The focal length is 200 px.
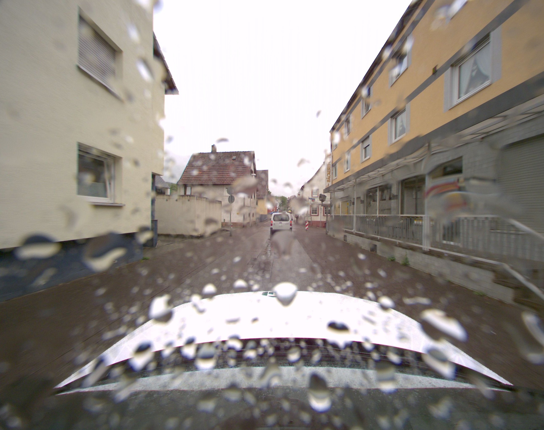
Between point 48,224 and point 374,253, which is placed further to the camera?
point 374,253

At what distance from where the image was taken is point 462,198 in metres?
5.77

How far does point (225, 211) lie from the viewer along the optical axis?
24.3 meters

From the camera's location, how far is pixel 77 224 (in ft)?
14.1

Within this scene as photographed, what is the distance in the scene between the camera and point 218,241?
37.6 ft

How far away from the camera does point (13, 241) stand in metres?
3.25

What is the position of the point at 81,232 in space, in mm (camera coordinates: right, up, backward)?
(-4152, -391, -4344)

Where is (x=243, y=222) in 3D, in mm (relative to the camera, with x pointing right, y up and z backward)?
(-3864, -1004, -24094)

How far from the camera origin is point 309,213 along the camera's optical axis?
31.2m

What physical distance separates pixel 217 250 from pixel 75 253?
478 cm

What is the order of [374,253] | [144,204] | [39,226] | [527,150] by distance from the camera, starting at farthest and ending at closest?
[374,253] → [144,204] → [527,150] → [39,226]

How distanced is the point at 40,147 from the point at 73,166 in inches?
23.0

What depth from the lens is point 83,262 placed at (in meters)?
4.55

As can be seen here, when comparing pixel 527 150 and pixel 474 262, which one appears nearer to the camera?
pixel 474 262

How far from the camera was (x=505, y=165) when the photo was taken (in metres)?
4.79

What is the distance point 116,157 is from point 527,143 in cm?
967

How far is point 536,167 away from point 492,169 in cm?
80

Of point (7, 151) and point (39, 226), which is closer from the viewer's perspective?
point (7, 151)

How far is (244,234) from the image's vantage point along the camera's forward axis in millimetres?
15755

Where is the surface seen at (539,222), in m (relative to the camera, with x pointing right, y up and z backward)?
(5.36, -0.17, -4.14)

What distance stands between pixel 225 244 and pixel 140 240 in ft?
14.6

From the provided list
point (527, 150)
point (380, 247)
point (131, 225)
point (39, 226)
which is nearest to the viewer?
point (39, 226)

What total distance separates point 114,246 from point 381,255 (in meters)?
8.22
